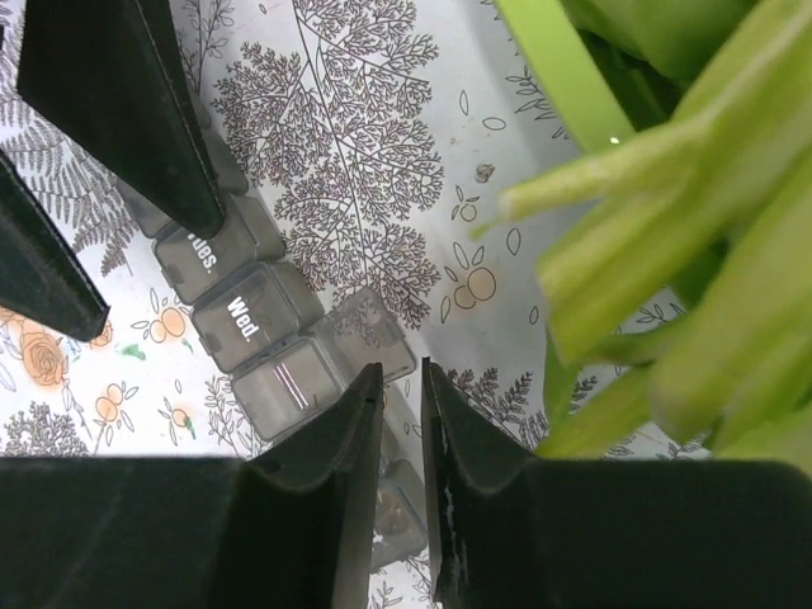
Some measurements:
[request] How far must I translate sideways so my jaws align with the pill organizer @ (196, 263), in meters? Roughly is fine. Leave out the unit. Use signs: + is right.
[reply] -0.07
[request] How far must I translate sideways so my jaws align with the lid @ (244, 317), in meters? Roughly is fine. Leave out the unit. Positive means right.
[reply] -0.06
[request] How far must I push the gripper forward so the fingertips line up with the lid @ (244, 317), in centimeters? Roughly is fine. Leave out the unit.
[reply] 3
